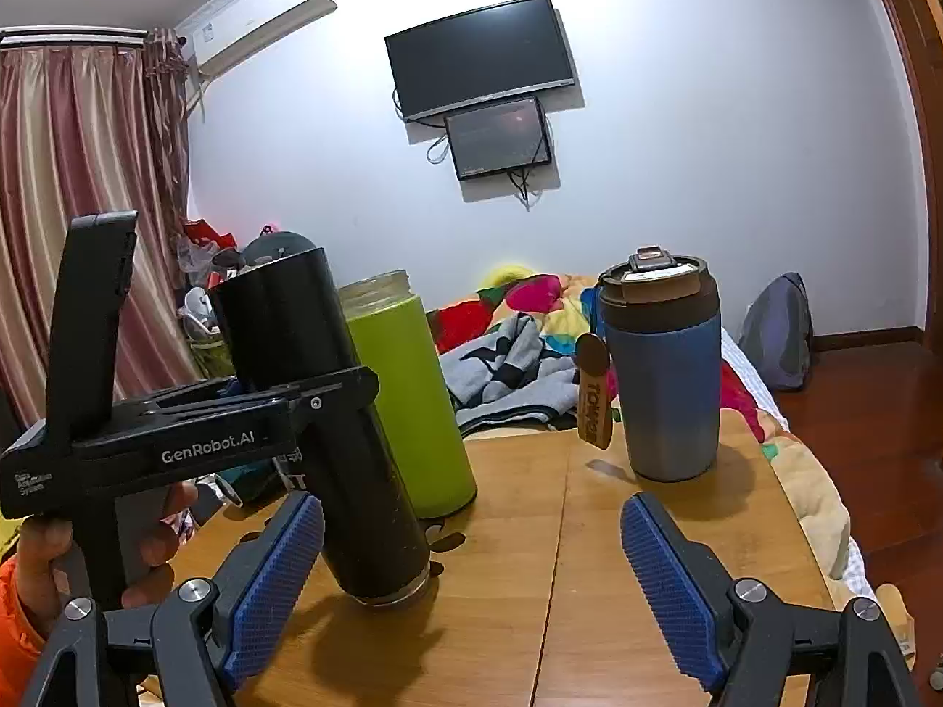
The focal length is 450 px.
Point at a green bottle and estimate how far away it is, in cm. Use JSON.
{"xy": [391, 336], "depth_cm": 28.6}
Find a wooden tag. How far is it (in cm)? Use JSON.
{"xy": [593, 358], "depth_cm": 30.7}
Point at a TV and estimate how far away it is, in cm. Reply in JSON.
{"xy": [500, 51], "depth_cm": 145.0}
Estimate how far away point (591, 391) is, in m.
0.321
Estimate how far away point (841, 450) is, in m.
1.067
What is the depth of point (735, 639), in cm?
6.2
